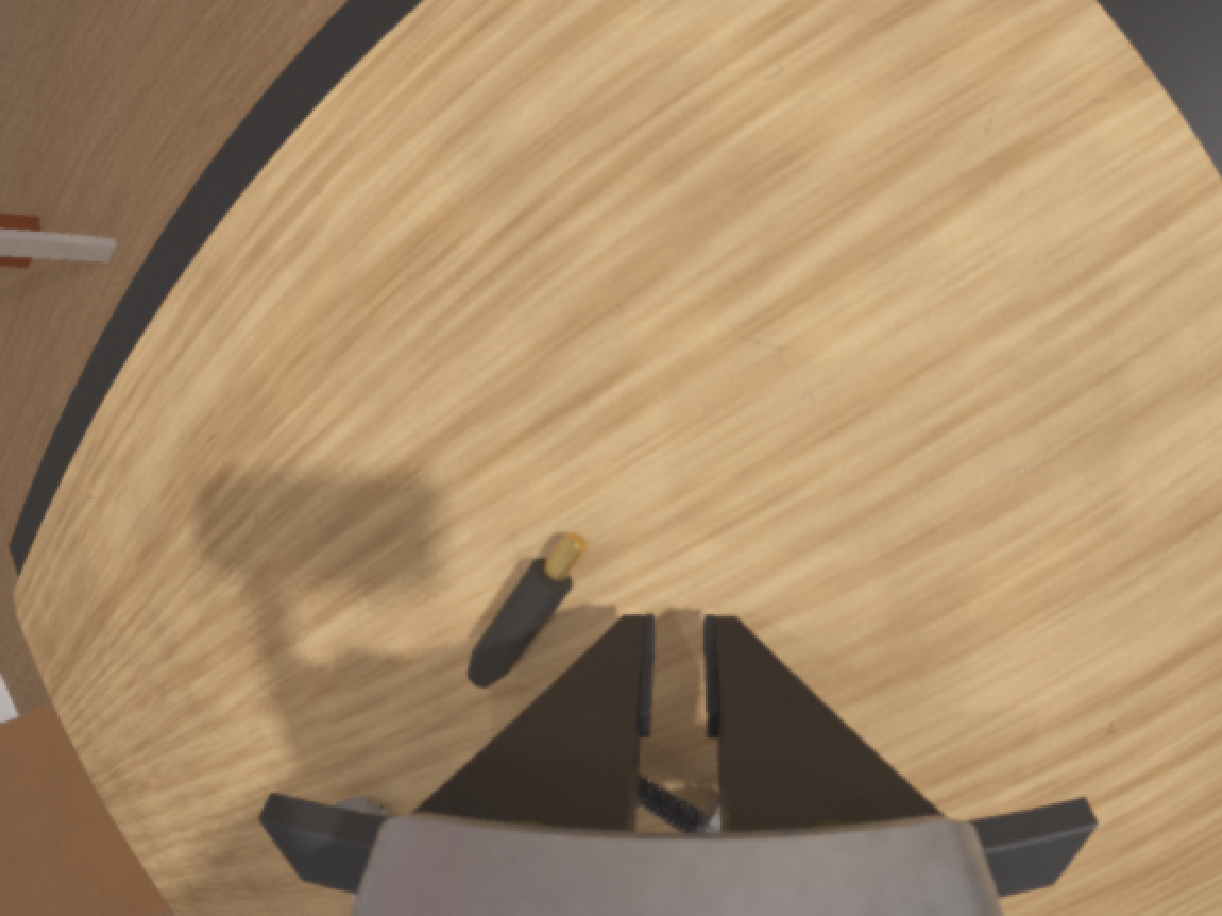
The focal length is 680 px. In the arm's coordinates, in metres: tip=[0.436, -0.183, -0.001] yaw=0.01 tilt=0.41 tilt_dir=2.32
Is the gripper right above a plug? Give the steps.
Plug: at (525, 613)
Spot straight below the gripper: (693, 606)
Gap right in the picture: about -0.034 m
Gap up in the picture: about -0.003 m
Picture right, in the arm's axes = (cos(yaw), sin(yaw)) = (cos(0.01), sin(0.01)) = (1.000, 0.010)
Picture up, in the arm's axes = (-sin(yaw), cos(yaw)) = (-0.010, 1.000)
Move = gap right * picture right + gap up * picture up = -0.034 * (1.000, 0.010) + (-0.003) * (-0.010, 1.000) = (-0.034, -0.003) m
New position = tip + move = (0.436, -0.183) + (-0.034, -0.003) = (0.402, -0.186) m
Distance to move = sqrt((-0.034)^2 + (-0.003)^2) = 0.034 m
Lined up (within 0.02 m)? 0.034 >= 0.02, so no
